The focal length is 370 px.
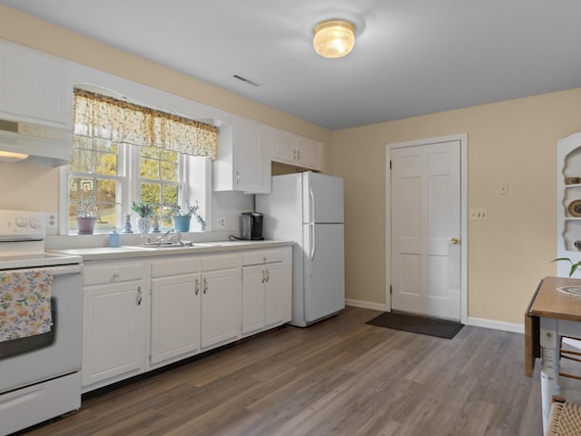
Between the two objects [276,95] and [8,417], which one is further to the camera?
[276,95]

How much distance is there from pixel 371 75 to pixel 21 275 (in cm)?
289

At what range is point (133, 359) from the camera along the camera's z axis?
8.18 ft

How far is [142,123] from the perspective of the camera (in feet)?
10.0

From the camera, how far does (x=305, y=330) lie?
382cm

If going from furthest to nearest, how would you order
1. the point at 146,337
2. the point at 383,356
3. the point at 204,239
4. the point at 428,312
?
the point at 428,312, the point at 204,239, the point at 383,356, the point at 146,337

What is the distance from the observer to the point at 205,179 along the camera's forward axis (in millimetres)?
3685

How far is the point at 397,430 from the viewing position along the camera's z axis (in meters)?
2.00

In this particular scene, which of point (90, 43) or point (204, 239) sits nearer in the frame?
point (90, 43)

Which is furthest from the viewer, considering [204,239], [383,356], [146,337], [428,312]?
[428,312]

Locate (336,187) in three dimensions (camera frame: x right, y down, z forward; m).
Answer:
(0.54, -0.36, 4.29)

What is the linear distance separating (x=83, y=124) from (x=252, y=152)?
5.29ft

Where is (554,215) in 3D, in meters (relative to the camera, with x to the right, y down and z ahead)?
(2.57, -0.02, 3.51)

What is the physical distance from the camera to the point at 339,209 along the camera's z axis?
14.2ft

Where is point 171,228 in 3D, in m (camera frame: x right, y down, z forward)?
(-1.13, 0.10, 3.52)

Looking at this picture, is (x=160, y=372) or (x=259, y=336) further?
(x=259, y=336)

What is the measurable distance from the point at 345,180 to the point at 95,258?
3420 millimetres

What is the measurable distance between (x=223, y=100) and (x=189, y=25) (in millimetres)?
1158

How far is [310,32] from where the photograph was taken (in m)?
2.51

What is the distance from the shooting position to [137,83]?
2920 millimetres

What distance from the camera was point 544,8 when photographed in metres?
2.19

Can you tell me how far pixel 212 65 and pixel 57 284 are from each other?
2038 mm

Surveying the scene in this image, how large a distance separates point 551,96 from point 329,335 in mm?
3209
